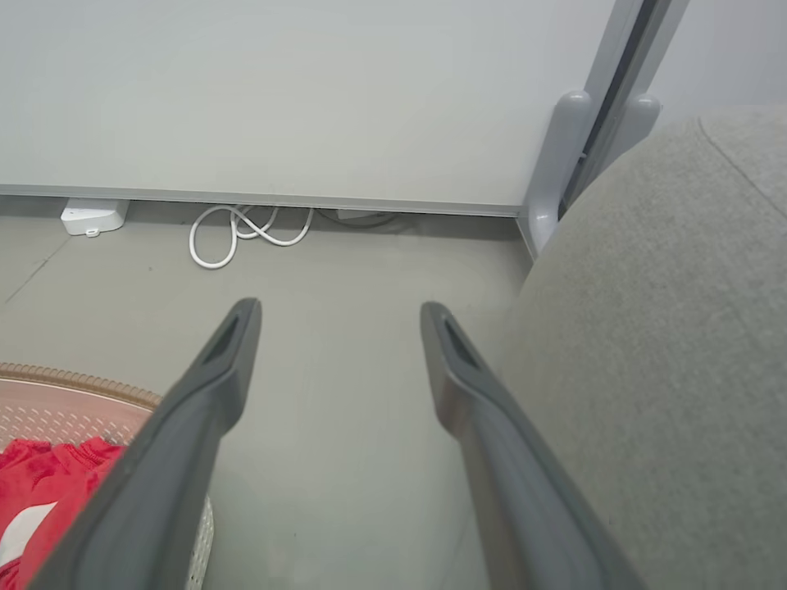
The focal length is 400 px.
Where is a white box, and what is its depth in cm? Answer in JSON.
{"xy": [93, 216], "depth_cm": 67.3}
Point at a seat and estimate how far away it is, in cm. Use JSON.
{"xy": [707, 328], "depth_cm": 14.6}
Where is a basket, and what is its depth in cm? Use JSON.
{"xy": [11, 378], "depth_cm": 31.3}
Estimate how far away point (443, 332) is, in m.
0.09
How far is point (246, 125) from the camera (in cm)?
53.9
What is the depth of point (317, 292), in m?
0.58
